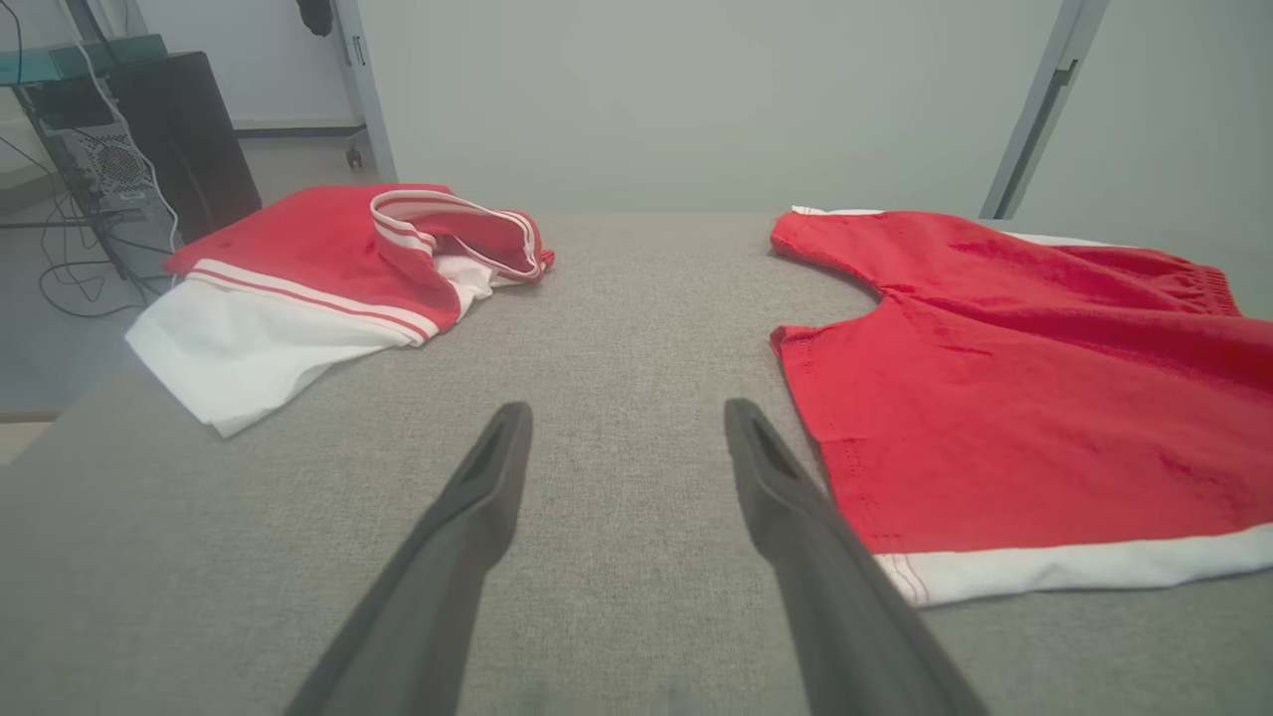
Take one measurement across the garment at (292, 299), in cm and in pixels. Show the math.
Real span ~ 20.7 cm
Edge pixels: (149, 368), (483, 208)
Apparent span = sqrt((483 - 149)**2 + (368 - 208)**2) = 370 px
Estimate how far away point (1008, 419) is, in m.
0.235
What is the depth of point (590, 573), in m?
0.187
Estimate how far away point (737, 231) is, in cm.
42.6
